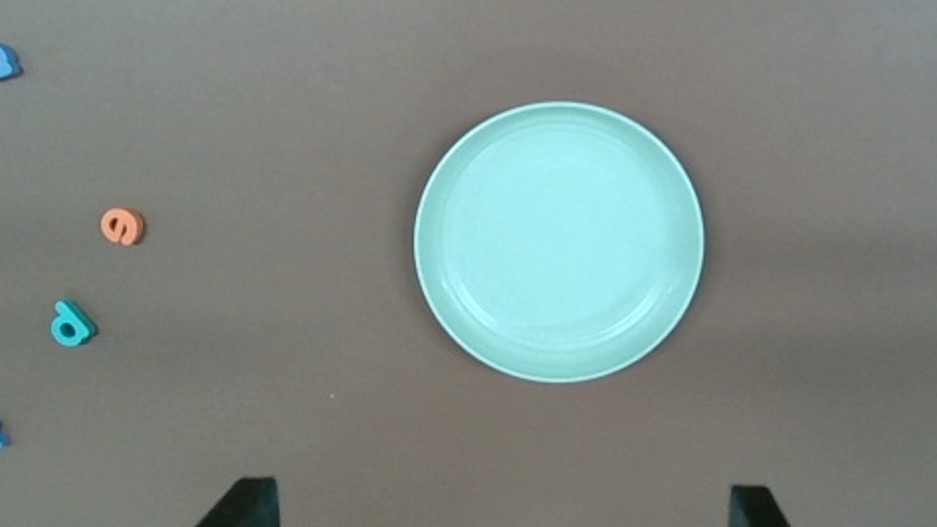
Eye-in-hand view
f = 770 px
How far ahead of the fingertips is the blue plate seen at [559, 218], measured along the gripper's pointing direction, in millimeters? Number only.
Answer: 384
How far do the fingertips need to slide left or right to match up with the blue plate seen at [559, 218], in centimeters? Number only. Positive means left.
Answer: -1.3
